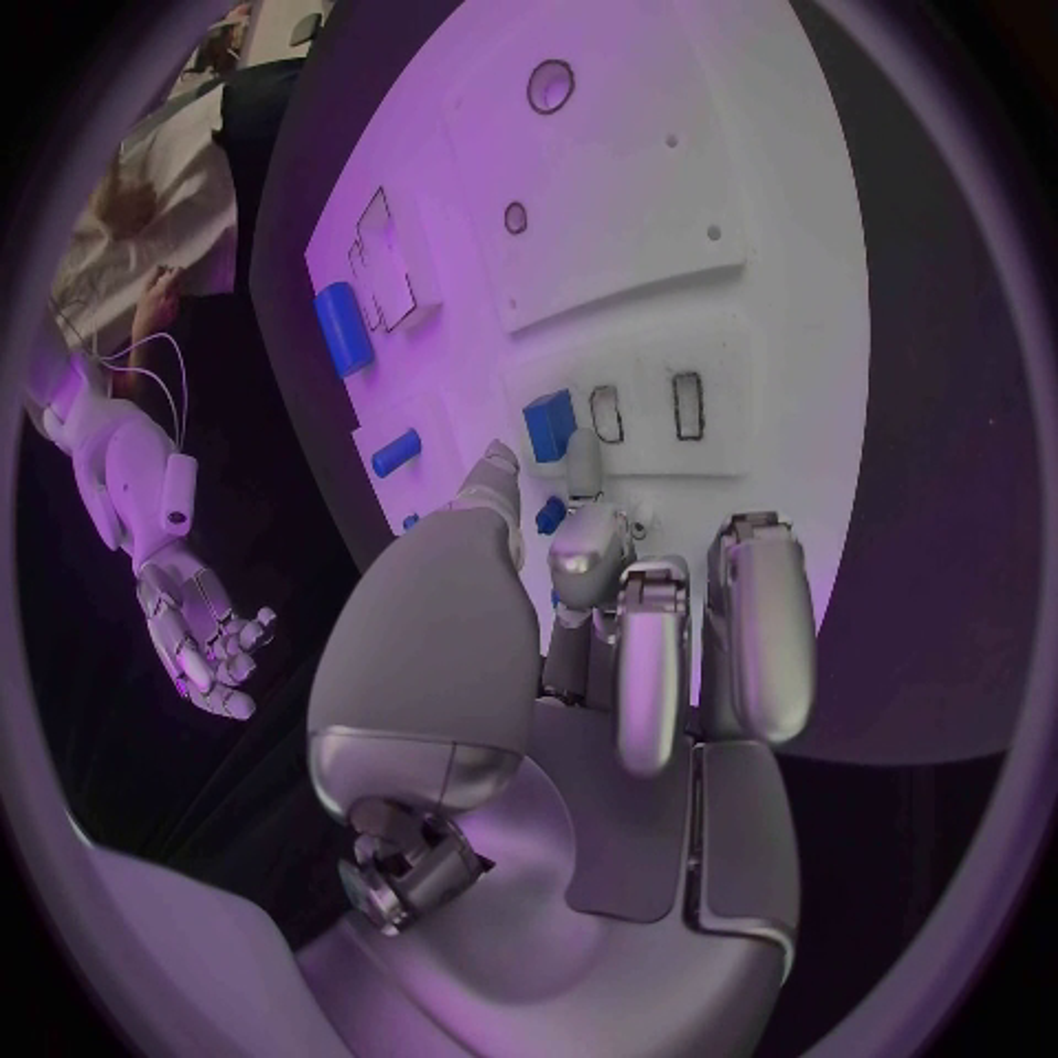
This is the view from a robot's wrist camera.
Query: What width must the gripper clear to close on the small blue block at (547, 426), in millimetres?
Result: 23 mm
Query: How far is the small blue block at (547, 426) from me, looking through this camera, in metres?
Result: 0.128 m
